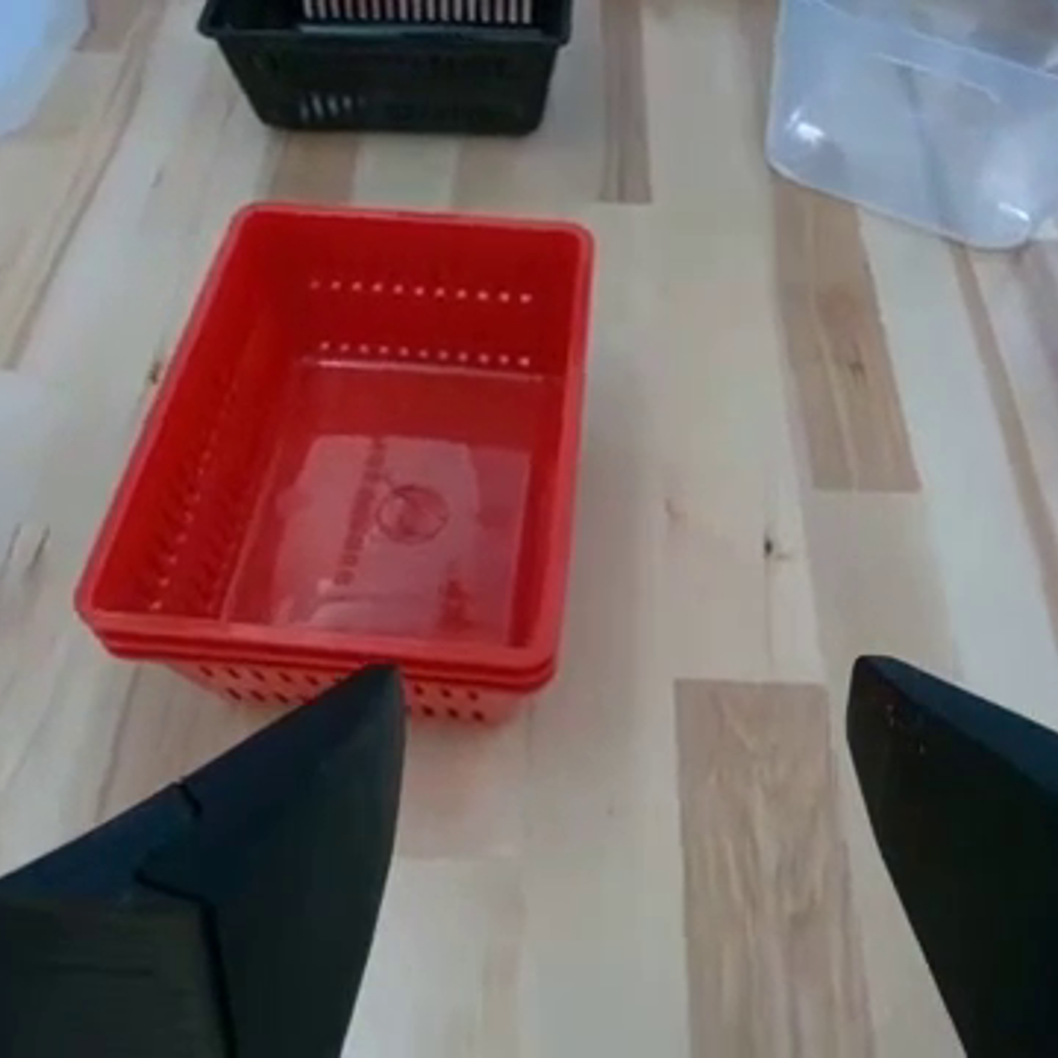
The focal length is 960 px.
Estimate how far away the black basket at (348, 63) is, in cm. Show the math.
Physical size ≈ 13.9 cm
Edges: (230, 67), (551, 67)
Size in pixels = 551 - 230 = 321 px
Depth = focal length · physical size / size in pixels = 960 · 13.9 / 321 = 41.6 cm
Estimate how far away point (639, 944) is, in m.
0.253
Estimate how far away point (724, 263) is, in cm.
40.0
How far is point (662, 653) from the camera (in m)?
0.300
